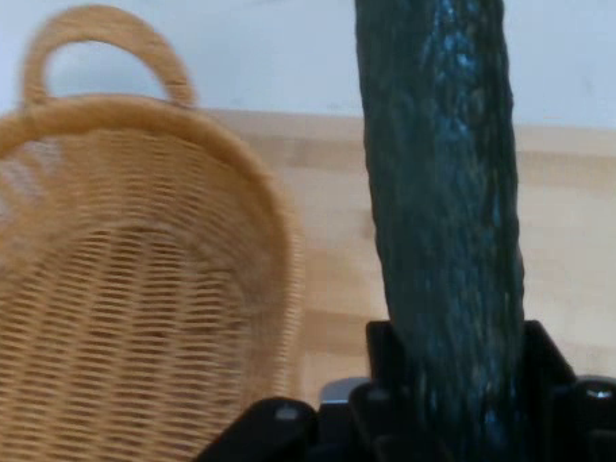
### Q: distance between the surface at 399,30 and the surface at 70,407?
~36.6 centimetres.

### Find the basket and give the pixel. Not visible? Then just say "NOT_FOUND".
64,347

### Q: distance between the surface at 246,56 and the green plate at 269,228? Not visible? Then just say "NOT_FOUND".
NOT_FOUND

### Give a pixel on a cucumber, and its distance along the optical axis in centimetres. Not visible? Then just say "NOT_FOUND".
442,174, 15.0 centimetres

